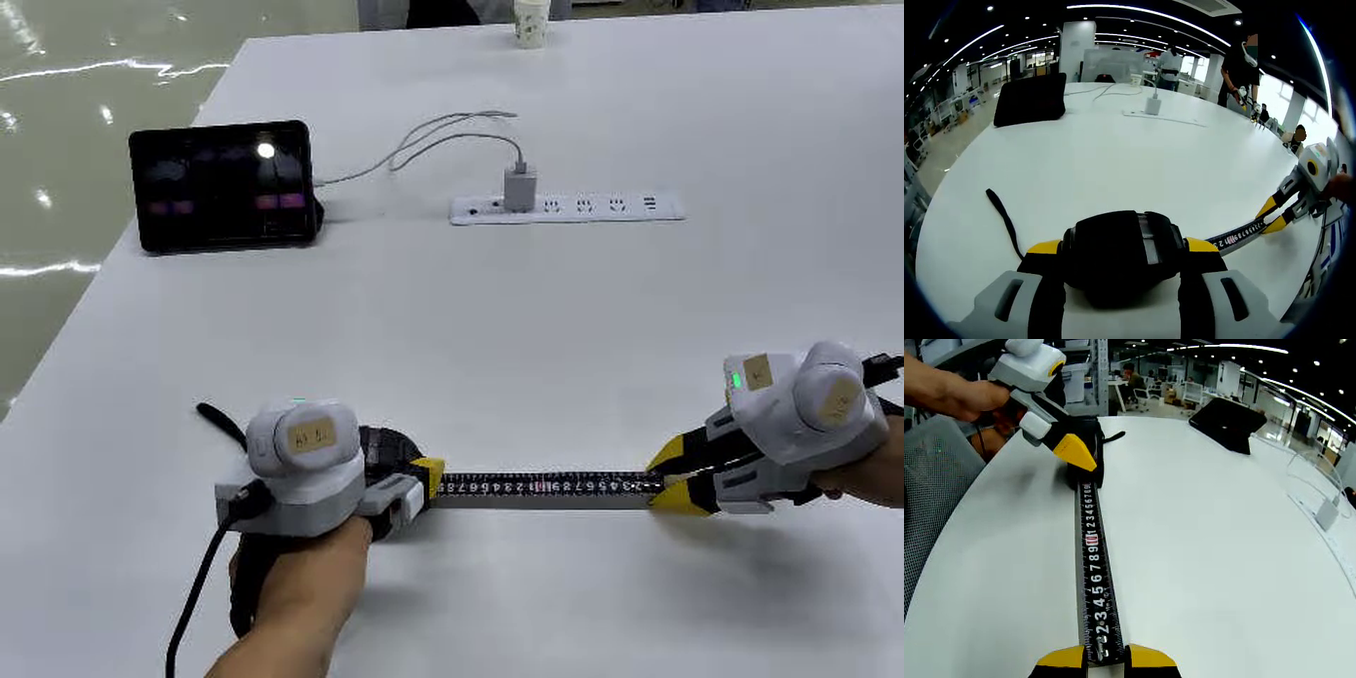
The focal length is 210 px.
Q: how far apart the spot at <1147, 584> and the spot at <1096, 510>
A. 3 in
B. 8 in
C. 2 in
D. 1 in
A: A. 3 in
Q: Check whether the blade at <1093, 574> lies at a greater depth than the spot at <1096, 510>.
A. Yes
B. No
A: B. No
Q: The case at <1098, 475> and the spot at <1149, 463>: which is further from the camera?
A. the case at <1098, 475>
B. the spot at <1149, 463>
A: B. the spot at <1149, 463>
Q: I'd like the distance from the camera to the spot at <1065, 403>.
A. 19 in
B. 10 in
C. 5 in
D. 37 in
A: D. 37 in
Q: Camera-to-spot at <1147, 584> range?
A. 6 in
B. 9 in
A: A. 6 in
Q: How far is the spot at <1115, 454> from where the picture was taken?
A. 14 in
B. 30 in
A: A. 14 in
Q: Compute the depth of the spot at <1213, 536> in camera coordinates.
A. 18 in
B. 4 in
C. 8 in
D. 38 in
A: C. 8 in
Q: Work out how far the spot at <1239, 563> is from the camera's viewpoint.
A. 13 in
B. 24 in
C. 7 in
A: C. 7 in
